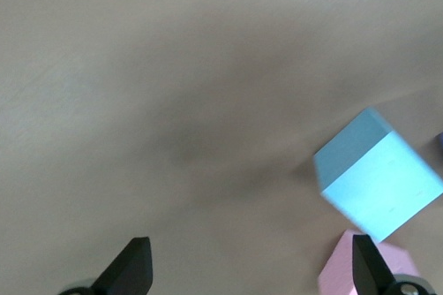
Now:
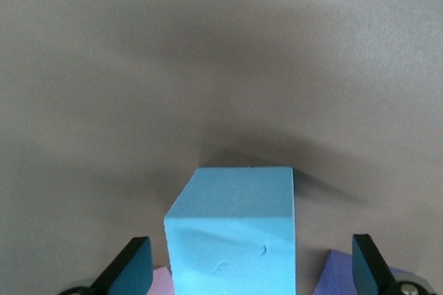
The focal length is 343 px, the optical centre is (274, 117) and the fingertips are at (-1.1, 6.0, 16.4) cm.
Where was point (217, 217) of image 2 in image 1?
[348, 168]
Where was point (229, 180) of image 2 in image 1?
[338, 145]
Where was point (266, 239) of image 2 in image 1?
[387, 156]
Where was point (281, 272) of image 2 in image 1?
[413, 167]
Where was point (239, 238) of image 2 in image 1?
[371, 168]
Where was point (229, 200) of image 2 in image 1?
[348, 154]
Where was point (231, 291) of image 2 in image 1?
[394, 202]
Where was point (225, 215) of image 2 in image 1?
[352, 163]
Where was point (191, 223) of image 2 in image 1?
[338, 182]
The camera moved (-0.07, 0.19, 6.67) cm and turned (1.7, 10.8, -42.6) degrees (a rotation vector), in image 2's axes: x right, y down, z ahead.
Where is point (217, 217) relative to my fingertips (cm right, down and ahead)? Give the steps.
Same point in image 1: (348, 168)
Lens distortion: small
Without the rotation = (348, 168) rotated by (-1.7, -10.8, 42.6) degrees = (231, 191)
Shift in y = 191 - 217 = -26 px
Pixels from centre = 191 - 117 = 74 px
Depth = (focal length × move down - pixels from centre × move ahead) / shift = (343 × 0.19 - 74 × 6.67) / (-26) = (65.17 - 493.58) / (-26) = -428.41 / (-26) = 16.5 cm
Right of the camera = (x - centre x) × depth / focal length = (217 - 274) × 16.5 / 343 = -2.7 cm
Down from the camera = (y - centre y) × depth / focal length = (217 - 117) × 16.5 / 343 = 4.8 cm
From the fingertips = (right, down, depth) - fingertips = (-2.7, 4.8, 16.5) - (-1.1, 6.0, 16.4) = (-1.6, -1.2, 0.1) cm
Between the fingers? maybe
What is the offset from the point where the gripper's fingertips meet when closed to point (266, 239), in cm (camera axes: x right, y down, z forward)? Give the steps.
Same point in image 1: (387, 156)
Lens distortion: small
Without the rotation = (387, 156) rotated by (-1.7, -10.8, 42.6) degrees = (267, 206)
Shift in y = 206 - 239 = -33 px
Pixels from centre = 206 - 117 = 89 px
Depth = (focal length × move down - pixels from centre × move ahead) / shift = (343 × 0.19 - 89 × 6.67) / (-33) = (65.17 - 593.63) / (-33) = -528.46 / (-33) = 16.0 cm
Right of the camera = (x - centre x) × depth / focal length = (266 - 274) × 16.0 / 343 = -0.4 cm
Down from the camera = (y - centre y) × depth / focal length = (239 - 117) × 16.0 / 343 = 5.7 cm
From the fingertips = (right, down, depth) - fingertips = (-0.4, 5.7, 16.0) - (-1.1, 6.0, 16.4) = (0.7, -0.3, -0.4) cm
Between the fingers? yes
